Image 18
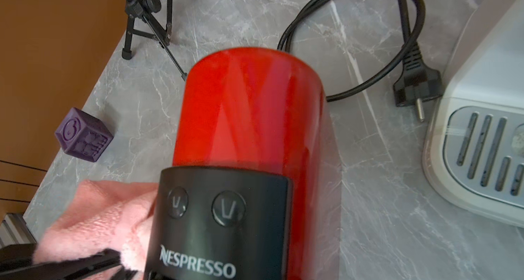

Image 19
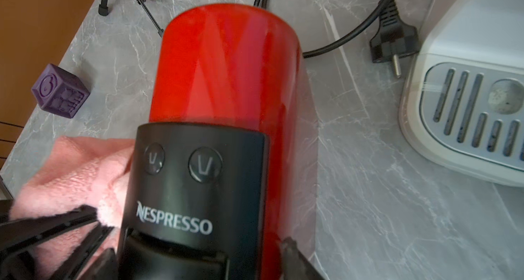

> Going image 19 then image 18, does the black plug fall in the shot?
yes
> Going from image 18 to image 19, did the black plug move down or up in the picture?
up
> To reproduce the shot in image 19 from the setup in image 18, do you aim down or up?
down
